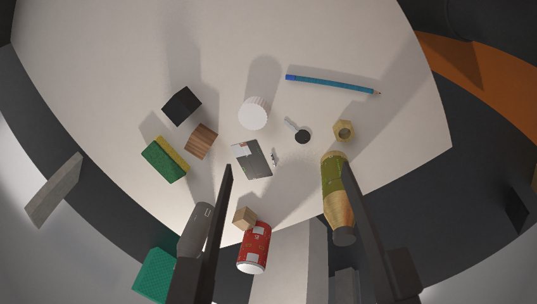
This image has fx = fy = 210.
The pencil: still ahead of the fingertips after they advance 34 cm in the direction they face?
nope
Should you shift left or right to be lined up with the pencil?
Aligning the TCP with the pencil requires a shift to the right.
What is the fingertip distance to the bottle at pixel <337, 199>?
The separation between the fingertips and the bottle at pixel <337, 199> measures 14 cm.
